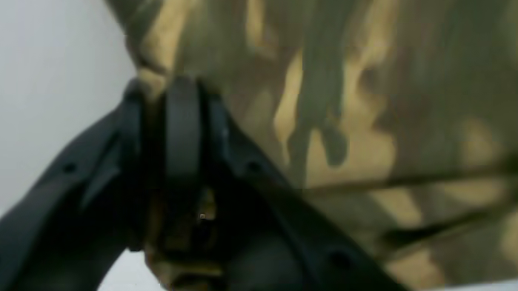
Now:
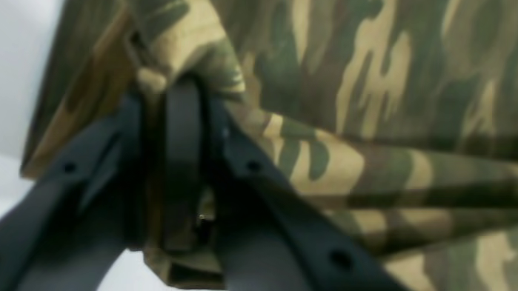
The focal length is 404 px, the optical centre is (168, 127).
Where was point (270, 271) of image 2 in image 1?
on the gripper
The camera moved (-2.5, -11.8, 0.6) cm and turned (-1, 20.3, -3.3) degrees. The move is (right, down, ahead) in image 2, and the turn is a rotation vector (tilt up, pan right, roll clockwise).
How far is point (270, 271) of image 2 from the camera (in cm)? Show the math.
Match in image 1: it moves with the camera, so can't triangulate
Depth ~ 7.3 cm
